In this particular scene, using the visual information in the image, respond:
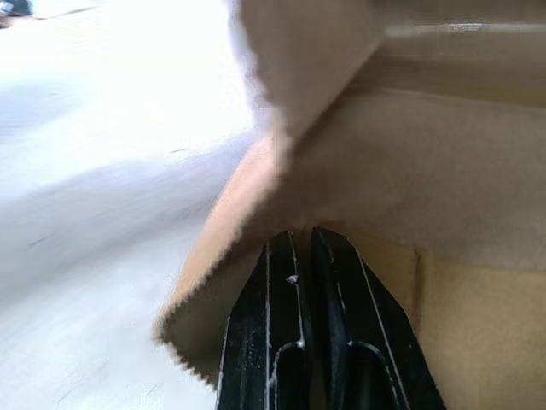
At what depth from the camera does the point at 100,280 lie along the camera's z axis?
4.55 inches

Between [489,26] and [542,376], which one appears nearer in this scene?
[542,376]

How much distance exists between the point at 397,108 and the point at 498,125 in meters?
0.034

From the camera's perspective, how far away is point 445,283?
0.093 meters

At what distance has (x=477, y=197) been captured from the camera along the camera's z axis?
0.104 metres

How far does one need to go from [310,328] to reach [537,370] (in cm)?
5.9

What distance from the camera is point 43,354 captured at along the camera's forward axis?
0.320 feet

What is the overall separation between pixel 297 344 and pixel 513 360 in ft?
0.194

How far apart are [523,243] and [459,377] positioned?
0.043 m

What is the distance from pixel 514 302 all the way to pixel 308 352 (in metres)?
0.063

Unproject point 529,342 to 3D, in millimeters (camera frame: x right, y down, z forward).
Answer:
(64, 34, 81)

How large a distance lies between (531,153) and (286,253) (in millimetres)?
89

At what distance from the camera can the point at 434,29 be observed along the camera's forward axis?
121mm

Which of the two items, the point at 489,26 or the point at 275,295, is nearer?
the point at 275,295

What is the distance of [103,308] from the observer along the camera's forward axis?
4.21 inches

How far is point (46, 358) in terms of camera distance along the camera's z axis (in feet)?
0.317

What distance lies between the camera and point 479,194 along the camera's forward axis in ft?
0.341

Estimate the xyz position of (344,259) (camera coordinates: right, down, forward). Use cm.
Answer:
(1.7, 1.2, 7.5)

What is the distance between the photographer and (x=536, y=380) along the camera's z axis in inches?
3.04

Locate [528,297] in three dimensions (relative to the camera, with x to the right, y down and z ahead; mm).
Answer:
(69, 24, 87)

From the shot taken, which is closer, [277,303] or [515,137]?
[277,303]
